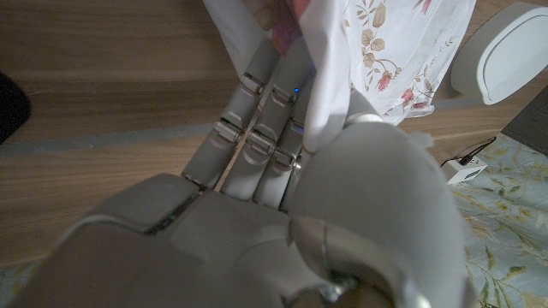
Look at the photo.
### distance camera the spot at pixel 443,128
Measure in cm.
around 50.1 cm

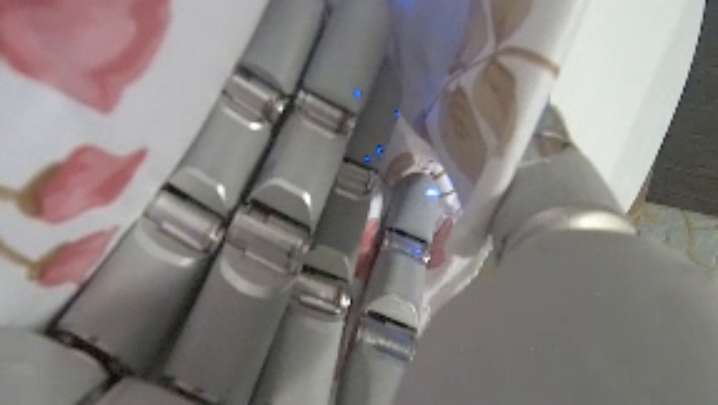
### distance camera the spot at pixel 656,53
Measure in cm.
around 29.6 cm

